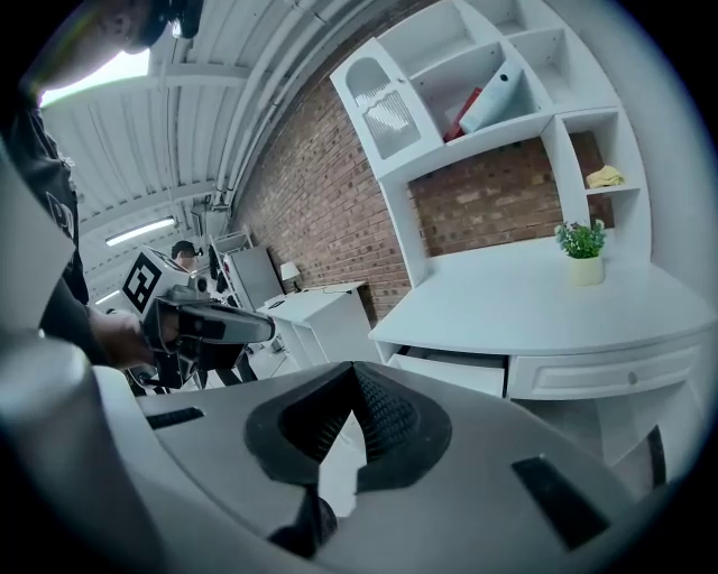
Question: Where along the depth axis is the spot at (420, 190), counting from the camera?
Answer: I'd say 32.8 in.

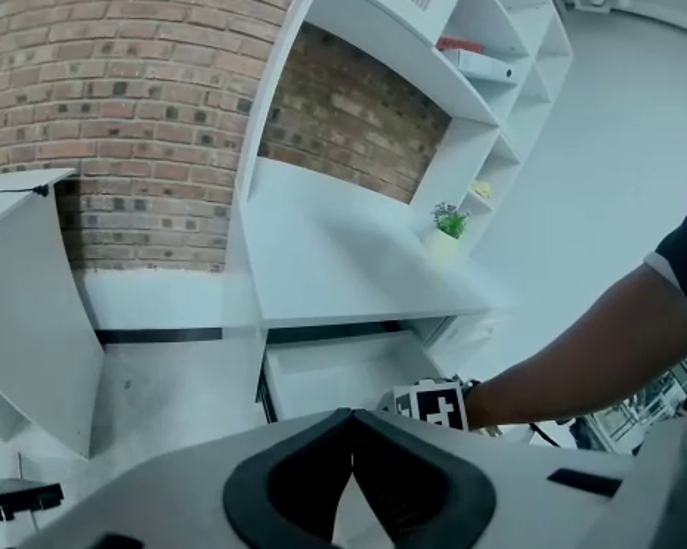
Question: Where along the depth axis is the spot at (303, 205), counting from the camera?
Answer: I'd say 23.2 in.

